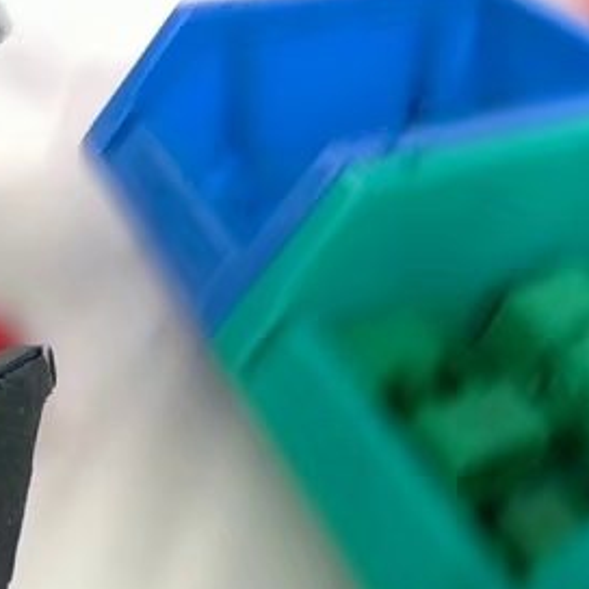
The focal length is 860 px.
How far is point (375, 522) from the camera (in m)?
0.188
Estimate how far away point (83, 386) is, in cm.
25.7
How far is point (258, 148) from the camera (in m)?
0.332
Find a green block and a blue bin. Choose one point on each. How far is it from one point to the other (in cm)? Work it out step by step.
Green block: at (483, 434), depth ≈ 21.1 cm
Blue bin: at (258, 96), depth ≈ 32.0 cm
Difference in the image plane ≈ 12.6 cm
Depth difference = 32.0 - 21.1 = 10.9 cm
Total distance = sqrt(difference in the image plane^2 + depth difference^2) = sqrt(12.6^2 + 10.9^2) = 16.7 cm
